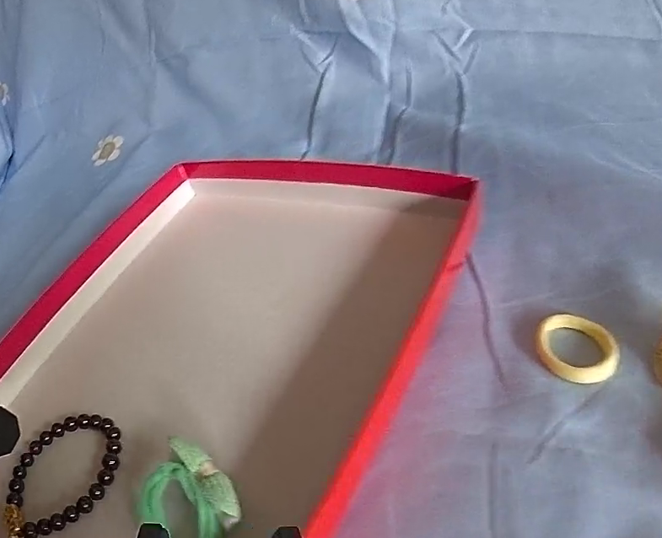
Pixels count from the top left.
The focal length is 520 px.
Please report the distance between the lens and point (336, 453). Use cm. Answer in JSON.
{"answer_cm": 18.8}
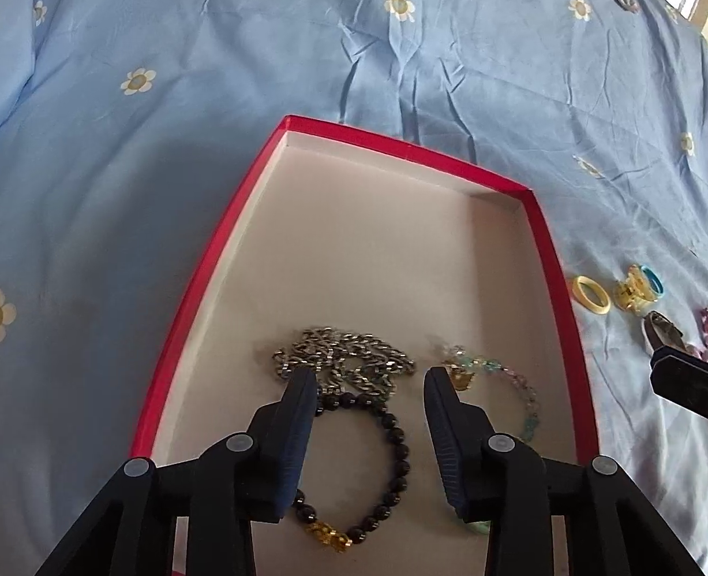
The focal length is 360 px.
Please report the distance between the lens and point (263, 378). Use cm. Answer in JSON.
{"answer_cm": 15.9}
